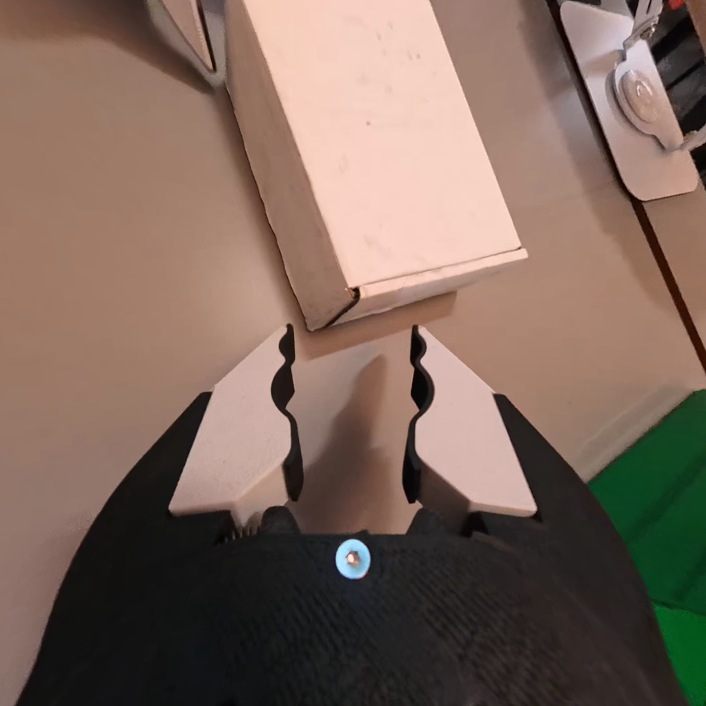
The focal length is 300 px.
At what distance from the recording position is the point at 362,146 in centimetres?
13.0

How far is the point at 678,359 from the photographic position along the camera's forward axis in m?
0.290

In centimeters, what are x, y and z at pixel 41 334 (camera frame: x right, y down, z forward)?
(-13.0, -0.8, 12.3)

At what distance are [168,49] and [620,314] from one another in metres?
0.381

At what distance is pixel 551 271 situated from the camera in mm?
245

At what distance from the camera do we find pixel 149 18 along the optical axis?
15.8 centimetres

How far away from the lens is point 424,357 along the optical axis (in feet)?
0.349

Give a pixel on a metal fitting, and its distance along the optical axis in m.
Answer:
[641,99], 0.326 m

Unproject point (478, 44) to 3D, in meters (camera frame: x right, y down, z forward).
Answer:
(0.108, -0.266, 0.256)

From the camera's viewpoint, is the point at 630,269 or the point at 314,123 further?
the point at 630,269

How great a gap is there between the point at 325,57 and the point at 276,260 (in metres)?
0.091

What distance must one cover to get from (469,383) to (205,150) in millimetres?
178

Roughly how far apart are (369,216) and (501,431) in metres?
0.097

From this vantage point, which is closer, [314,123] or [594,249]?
[314,123]

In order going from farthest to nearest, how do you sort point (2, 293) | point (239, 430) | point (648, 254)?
point (648, 254), point (2, 293), point (239, 430)

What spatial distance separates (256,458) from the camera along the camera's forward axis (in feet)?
0.232

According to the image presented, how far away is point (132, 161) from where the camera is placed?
0.145 metres

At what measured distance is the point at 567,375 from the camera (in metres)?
0.232

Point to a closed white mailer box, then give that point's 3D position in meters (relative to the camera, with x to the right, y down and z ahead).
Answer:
(382, 153), at (0.013, -0.090, 0.133)
